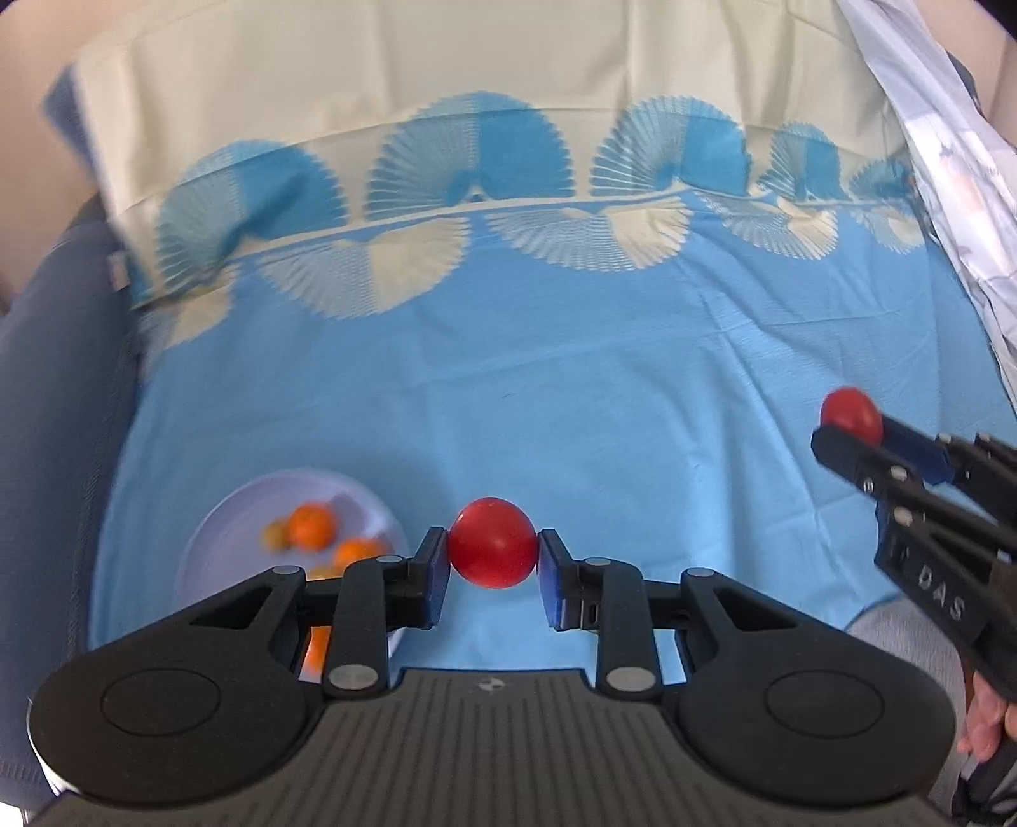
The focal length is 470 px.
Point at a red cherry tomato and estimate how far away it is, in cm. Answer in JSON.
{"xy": [493, 541], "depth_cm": 13.4}
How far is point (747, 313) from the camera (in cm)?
45.6
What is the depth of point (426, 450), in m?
0.39
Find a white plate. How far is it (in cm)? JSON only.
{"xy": [236, 528], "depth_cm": 33.7}
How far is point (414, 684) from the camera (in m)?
0.06
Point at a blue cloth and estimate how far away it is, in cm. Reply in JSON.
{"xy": [573, 382], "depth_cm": 42.0}
